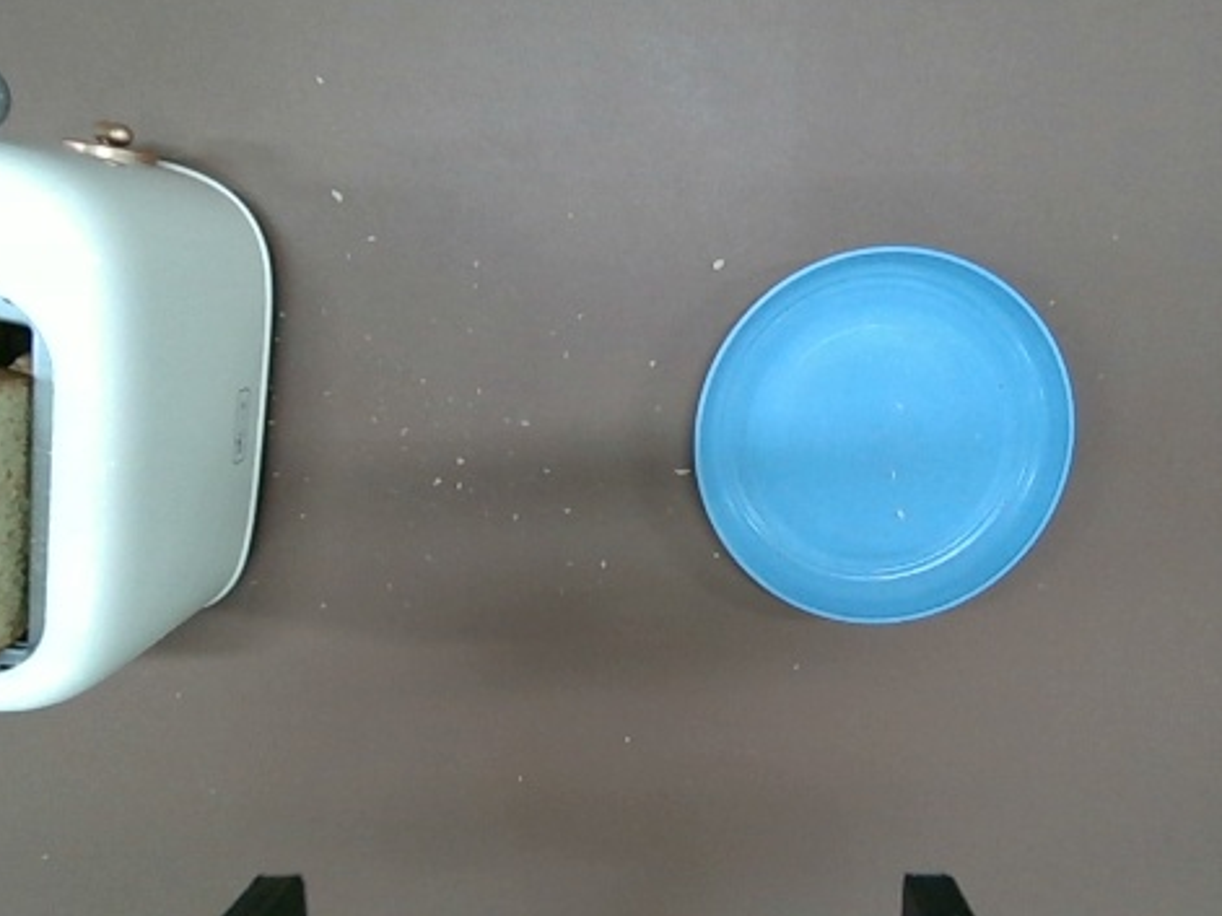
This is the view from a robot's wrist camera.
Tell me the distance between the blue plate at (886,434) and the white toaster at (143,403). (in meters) Around 0.354 meters
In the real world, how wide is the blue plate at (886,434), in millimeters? Around 201 millimeters
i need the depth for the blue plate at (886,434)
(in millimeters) Around 540 millimeters
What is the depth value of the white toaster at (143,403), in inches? Around 15.5 inches
